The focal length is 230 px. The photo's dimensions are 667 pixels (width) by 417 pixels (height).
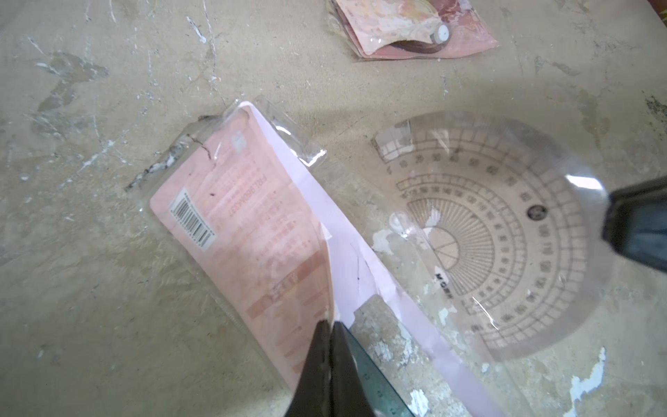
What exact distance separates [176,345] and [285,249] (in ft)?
0.256

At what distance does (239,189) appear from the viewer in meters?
0.120

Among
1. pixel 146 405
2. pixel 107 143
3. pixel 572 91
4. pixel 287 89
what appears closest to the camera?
pixel 146 405

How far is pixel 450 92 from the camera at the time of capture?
22.0 cm

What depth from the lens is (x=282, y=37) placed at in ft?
0.640

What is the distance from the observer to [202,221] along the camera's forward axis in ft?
0.409

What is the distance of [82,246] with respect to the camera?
126 millimetres

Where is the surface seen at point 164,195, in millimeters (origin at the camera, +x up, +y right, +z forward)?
(5, -95, 133)

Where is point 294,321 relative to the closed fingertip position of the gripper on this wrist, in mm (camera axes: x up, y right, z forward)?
(-1, -18, 15)

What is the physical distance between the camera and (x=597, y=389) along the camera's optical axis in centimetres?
17.0

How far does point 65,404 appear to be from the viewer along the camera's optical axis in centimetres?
10.8

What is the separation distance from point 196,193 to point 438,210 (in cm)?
16.6

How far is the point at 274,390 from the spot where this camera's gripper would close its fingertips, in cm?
6.3

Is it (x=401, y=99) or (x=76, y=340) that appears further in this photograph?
(x=401, y=99)

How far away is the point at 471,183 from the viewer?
0.641 ft

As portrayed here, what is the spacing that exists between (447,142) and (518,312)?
13.4 centimetres

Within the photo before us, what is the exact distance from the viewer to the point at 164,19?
175 mm

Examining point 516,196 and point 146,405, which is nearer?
point 146,405

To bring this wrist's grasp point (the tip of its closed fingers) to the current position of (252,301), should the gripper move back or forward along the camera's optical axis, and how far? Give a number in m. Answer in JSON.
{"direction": "forward", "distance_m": 0.026}

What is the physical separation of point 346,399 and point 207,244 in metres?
0.101

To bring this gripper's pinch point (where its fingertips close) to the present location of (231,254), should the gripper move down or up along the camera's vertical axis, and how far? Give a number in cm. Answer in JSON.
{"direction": "up", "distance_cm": 2.6}

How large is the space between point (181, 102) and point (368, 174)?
13.9 centimetres

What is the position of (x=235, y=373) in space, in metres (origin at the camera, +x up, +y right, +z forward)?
(-0.085, -0.052, 0.125)

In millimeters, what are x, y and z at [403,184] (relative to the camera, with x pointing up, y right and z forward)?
(15, 56, 181)

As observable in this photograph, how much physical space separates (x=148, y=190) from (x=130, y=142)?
33 millimetres

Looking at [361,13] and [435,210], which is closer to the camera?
[435,210]

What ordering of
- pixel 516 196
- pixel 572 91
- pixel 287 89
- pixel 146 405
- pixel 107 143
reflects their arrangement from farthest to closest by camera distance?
pixel 572 91 > pixel 516 196 > pixel 287 89 > pixel 107 143 > pixel 146 405
